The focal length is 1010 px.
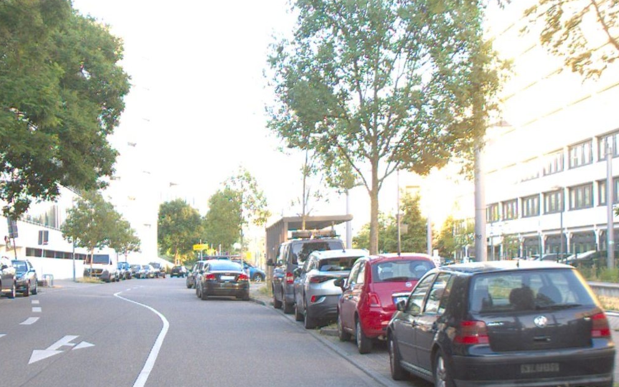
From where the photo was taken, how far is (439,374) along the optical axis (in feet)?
34.6

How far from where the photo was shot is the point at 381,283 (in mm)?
16151

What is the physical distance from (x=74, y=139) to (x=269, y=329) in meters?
12.0

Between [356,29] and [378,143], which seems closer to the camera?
[356,29]

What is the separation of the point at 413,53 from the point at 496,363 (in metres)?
10.6

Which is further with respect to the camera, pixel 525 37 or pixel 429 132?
pixel 429 132

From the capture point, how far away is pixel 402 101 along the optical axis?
18.5m

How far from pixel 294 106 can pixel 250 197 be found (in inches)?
1642

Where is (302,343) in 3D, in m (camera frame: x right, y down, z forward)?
(-0.13, 2.58, 18.13)

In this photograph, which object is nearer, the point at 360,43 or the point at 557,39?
the point at 557,39

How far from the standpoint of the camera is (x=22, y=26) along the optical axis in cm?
2165

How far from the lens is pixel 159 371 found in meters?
13.2

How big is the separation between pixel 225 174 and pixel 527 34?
5193 centimetres

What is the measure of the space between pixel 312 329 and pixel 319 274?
1.12m

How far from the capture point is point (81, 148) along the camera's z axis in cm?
3516

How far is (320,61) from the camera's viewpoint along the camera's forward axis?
61.4 ft

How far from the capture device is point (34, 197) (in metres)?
35.9

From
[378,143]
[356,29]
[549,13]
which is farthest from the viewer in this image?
[378,143]

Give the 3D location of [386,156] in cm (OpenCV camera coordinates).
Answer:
(159, -72, 2128)

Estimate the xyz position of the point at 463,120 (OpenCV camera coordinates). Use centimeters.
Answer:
(306, -138, 2061)

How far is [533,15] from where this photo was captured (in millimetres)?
9515

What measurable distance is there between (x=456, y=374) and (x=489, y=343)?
0.52 metres

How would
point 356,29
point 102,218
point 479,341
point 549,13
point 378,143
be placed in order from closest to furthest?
point 549,13, point 479,341, point 356,29, point 378,143, point 102,218
